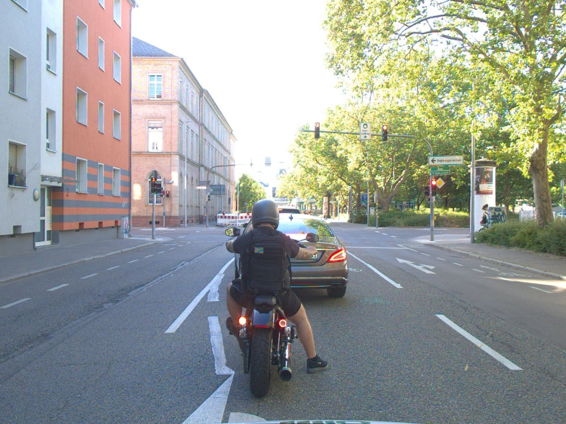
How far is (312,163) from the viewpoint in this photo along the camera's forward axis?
77301mm

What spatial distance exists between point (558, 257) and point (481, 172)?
14302 millimetres

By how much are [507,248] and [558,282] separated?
9.26 m

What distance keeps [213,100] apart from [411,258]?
49.7 m

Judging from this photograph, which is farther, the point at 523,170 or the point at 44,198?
the point at 523,170

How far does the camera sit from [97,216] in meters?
25.9

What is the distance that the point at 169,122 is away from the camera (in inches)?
1903

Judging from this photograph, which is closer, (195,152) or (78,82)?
(78,82)

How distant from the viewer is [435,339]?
6.91 m

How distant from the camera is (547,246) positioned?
1948 cm

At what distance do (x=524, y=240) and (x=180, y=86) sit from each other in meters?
35.3

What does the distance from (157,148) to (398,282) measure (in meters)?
39.2

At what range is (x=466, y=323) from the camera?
311 inches

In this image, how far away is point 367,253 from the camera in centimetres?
2094

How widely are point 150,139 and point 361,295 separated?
41.2 metres

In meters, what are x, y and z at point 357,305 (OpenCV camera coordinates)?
(1.23, 1.47, 9.39)

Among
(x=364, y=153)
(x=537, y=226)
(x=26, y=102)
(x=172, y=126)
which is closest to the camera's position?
(x=26, y=102)

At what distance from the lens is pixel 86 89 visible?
24.4 metres

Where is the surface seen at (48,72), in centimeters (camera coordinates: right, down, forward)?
(-842, -478, 2068)

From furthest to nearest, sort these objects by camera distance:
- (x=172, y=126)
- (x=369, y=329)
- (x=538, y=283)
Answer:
(x=172, y=126) → (x=538, y=283) → (x=369, y=329)

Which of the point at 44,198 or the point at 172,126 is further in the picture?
the point at 172,126

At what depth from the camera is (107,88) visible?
2731cm

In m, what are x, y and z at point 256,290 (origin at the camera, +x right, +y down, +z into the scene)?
(-0.23, 0.64, 4.87)
